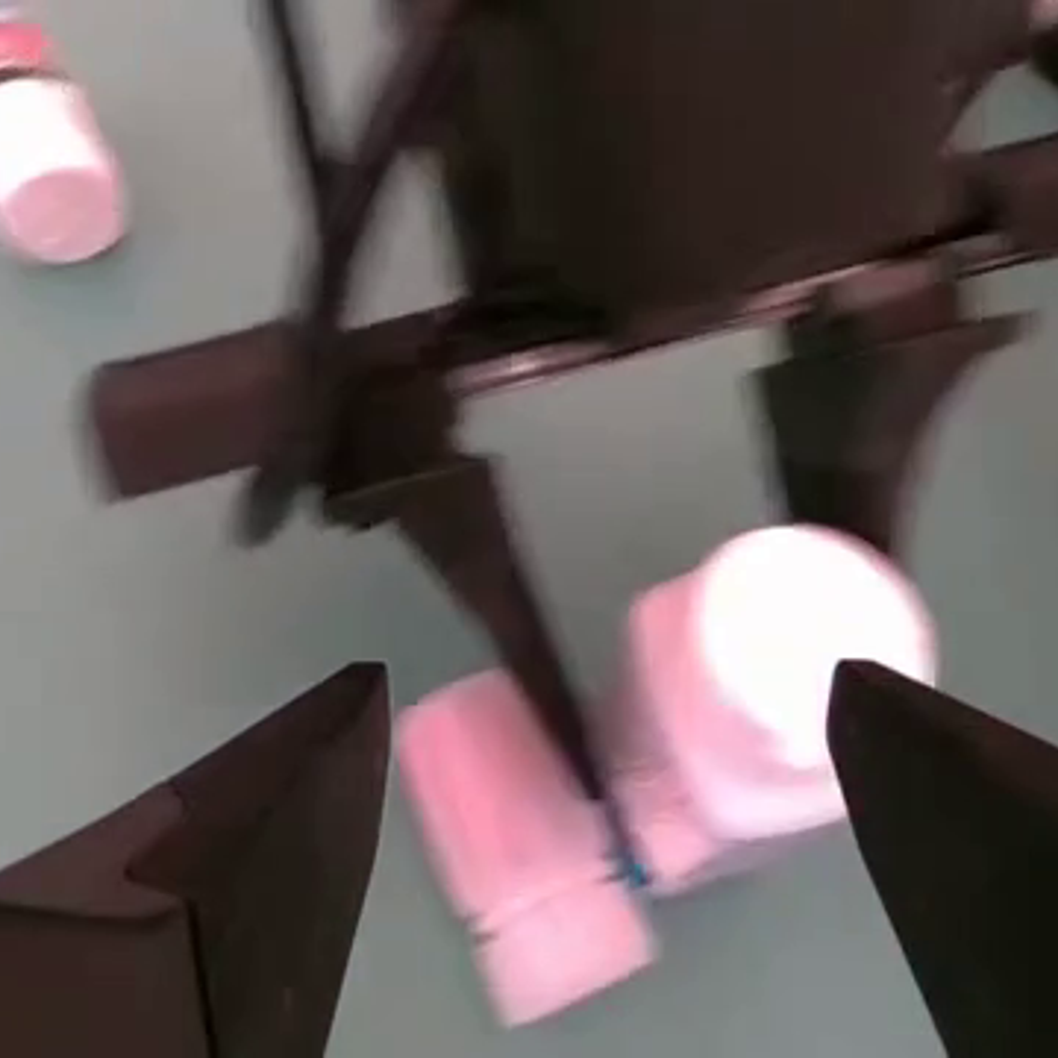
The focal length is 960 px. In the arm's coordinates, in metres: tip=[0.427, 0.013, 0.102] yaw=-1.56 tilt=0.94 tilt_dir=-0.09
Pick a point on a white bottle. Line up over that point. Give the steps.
White bottle: at (794, 603)
Going straight down, the gripper lands at: (512, 870)
Offset right in the picture ≈ 0.038 m
Offset up in the picture ≈ 0.030 m
Picture right, in the arm's axes = (cos(yaw), sin(yaw)) = (cos(-1.56), sin(-1.56)) = (0.011, -1.000)
Picture up, in the arm's axes = (-sin(yaw), cos(yaw)) = (1.000, 0.011)
Move = offset right · picture right + offset up · picture up = 0.038 · (0.011, -1.000) + 0.030 · (1.000, 0.011) = (0.030, -0.038) m
Goal = tip + move = (0.427, 0.013) + (0.030, -0.038) = (0.457, -0.025) m
Distance to move = √(0.030² + (-0.038)²) = 0.048 m
Lined up already (within 0.02 m)? 0.048 ≥ 0.02, so no
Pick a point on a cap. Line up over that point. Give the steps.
Cap: at (574, 944)
Going straight down, the gripper lands at: (512, 870)
Offset right in the picture ≈ 0.012 m
Offset up in the picture ≈ -0.013 m
Picture right, in the arm's axes = (cos(yaw), sin(yaw)) = (cos(-1.56), sin(-1.56)) = (0.011, -1.000)
Picture up, in the arm's axes = (-sin(yaw), cos(yaw)) = (1.000, 0.011)
Move = offset right · picture right + offset up · picture up = 0.012 · (0.011, -1.000) + (-0.013) · (1.000, 0.011) = (-0.013, -0.012) m
Goal = tip + move = (0.427, 0.013) + (-0.013, -0.012) = (0.414, 0.001) m
Distance to move = √((-0.013)² + (-0.012)²) = 0.018 m
Lined up already (within 0.02 m)? 0.018 < 0.02, so yes
